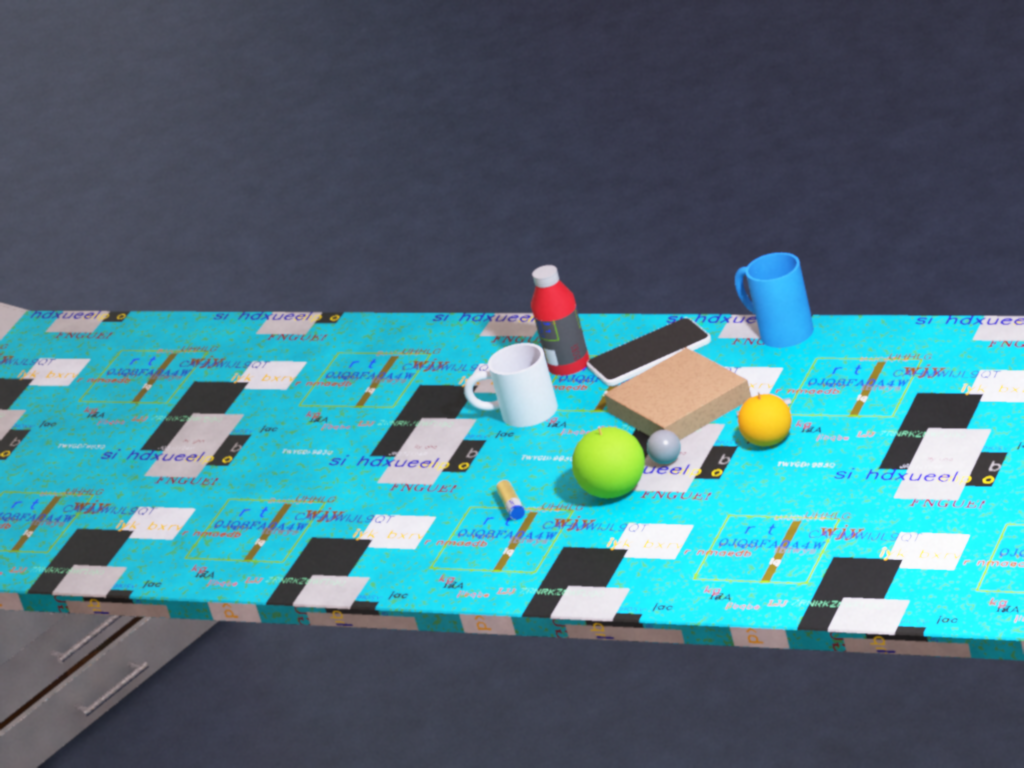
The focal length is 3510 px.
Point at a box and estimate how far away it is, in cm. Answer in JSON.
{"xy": [678, 395], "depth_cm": 414.9}
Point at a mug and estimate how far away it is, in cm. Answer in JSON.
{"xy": [777, 299], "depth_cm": 420.6}
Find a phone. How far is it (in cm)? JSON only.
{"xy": [647, 351], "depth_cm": 429.2}
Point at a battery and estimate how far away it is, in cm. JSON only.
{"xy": [510, 500], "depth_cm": 405.8}
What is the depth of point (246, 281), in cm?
662.8
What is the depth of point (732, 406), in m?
4.145
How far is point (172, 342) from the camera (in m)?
4.612
